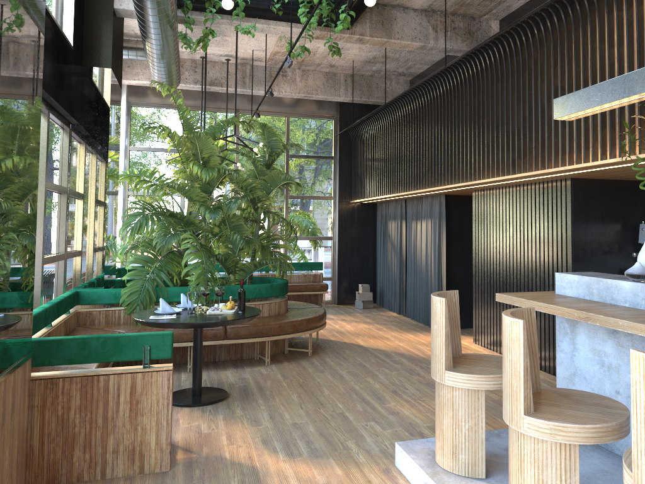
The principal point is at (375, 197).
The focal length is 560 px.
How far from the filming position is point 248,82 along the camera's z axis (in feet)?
33.0

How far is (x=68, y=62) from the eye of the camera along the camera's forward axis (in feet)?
18.0

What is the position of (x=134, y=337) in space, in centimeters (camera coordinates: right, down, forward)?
(-150, 87, 347)

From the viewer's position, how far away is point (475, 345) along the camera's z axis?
7.29 meters

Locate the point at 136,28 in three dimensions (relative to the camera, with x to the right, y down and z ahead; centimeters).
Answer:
(-353, -250, 826)

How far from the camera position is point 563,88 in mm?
4968

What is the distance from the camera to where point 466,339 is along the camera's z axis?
302 inches

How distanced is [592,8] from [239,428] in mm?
4353

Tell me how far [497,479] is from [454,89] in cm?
490

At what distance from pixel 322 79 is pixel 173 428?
24.4 feet

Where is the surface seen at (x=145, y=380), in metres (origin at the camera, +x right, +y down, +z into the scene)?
(-1.42, 1.13, 3.45)

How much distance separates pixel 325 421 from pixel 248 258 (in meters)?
6.74

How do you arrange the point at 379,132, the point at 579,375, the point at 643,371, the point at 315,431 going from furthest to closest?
the point at 379,132
the point at 315,431
the point at 579,375
the point at 643,371

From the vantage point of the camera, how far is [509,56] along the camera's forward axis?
5751mm

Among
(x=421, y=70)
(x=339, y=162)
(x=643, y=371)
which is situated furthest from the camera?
(x=339, y=162)

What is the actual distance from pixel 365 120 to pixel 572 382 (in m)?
7.02

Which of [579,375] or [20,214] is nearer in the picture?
[20,214]

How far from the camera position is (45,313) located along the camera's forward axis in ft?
15.0

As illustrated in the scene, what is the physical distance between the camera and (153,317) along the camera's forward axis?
15.3ft

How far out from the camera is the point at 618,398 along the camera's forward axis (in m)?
3.41

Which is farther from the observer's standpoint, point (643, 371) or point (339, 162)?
point (339, 162)

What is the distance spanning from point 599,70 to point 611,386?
2.44m

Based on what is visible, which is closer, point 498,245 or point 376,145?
point 498,245
